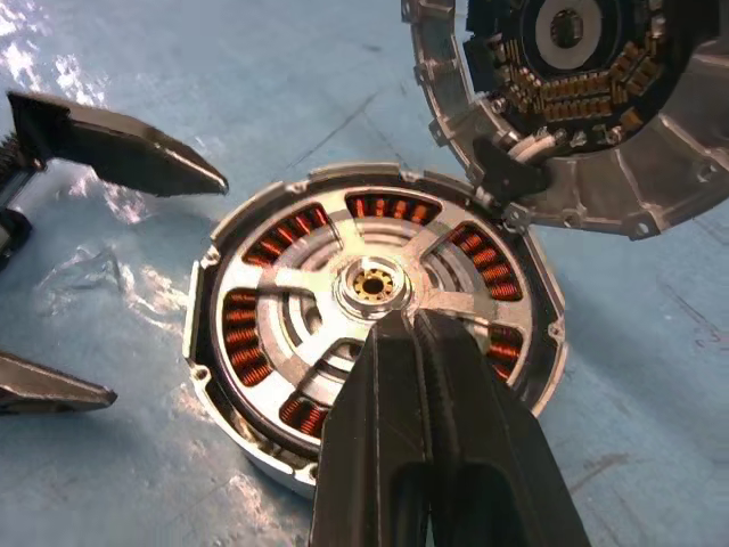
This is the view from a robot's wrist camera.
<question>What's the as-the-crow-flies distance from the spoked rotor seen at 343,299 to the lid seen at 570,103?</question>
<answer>7.2 centimeters</answer>
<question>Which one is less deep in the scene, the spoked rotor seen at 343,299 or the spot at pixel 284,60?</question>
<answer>the spoked rotor seen at 343,299</answer>
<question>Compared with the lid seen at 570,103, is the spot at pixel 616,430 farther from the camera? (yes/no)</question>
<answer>yes</answer>
